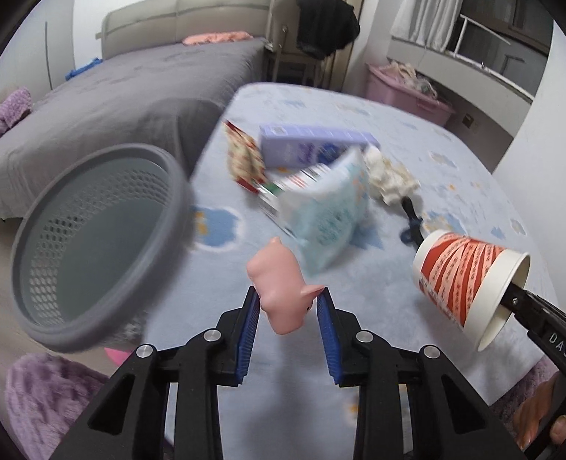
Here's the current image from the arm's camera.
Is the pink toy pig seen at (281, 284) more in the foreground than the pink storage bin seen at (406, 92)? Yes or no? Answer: Yes.
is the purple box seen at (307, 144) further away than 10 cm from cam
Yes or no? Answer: Yes.
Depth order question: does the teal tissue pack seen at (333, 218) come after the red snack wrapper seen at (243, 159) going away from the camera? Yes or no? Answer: No.
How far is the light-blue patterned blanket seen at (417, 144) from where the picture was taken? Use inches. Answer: Around 15.9 in.
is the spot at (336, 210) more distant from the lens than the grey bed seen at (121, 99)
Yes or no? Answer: No.
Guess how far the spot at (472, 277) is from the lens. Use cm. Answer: Around 9.6 cm.
